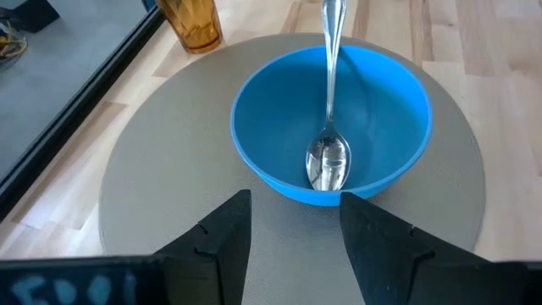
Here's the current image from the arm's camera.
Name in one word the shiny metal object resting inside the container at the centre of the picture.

Spoon

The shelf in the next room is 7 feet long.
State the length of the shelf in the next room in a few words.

7 feet

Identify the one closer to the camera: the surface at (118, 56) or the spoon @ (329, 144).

spoon @ (329, 144)

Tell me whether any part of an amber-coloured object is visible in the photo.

Yes, part of an amber-coloured object is visible.

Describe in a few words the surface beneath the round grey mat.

A light wooden tabletop

